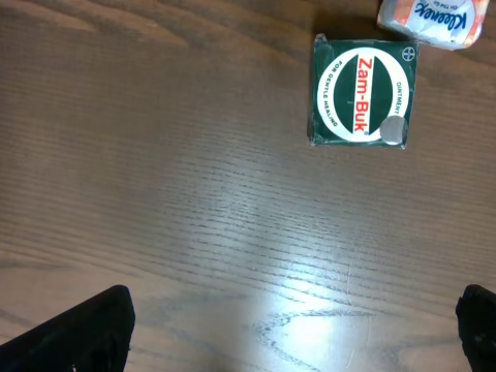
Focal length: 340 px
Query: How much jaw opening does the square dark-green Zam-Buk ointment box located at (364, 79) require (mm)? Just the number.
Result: 59
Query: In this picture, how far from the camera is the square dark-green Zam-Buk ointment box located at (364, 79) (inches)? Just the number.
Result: 7.8
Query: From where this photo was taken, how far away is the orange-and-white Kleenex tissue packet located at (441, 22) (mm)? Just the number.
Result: 185
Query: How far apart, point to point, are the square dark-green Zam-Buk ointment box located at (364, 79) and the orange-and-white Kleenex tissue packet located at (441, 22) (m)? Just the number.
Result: 0.051
